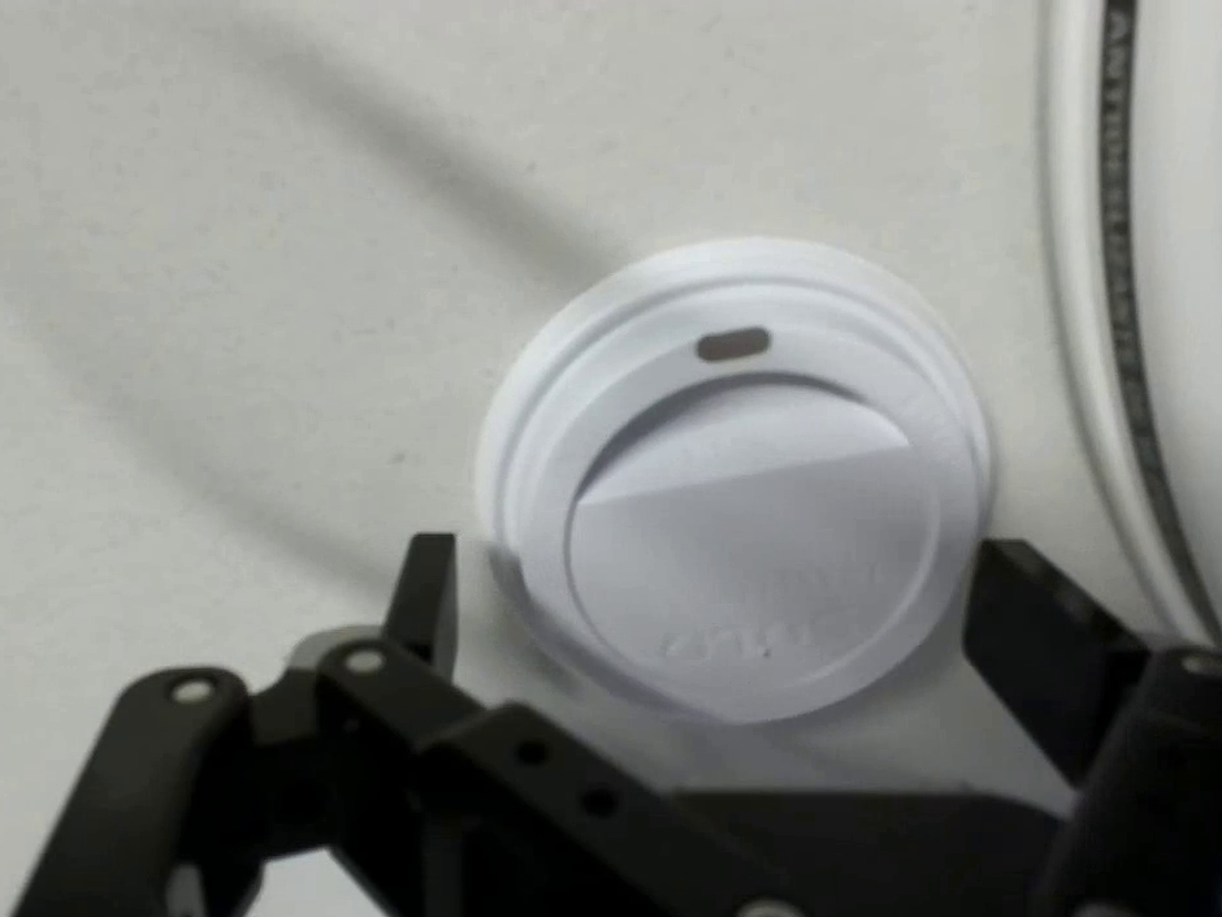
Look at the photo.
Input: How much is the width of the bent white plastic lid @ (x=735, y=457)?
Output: Approximately 86 millimetres
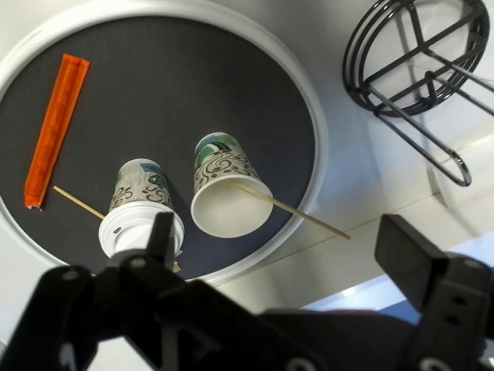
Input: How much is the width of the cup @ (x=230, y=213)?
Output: Approximately 80 millimetres
